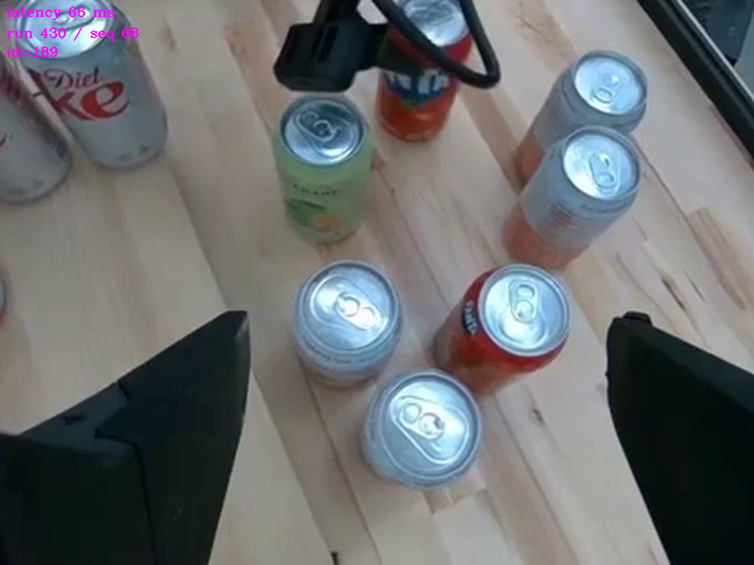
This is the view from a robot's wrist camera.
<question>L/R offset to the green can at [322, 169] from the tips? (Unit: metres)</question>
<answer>0.047 meters left</answer>
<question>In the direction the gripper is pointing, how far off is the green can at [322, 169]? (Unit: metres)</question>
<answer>about 0.267 meters</answer>
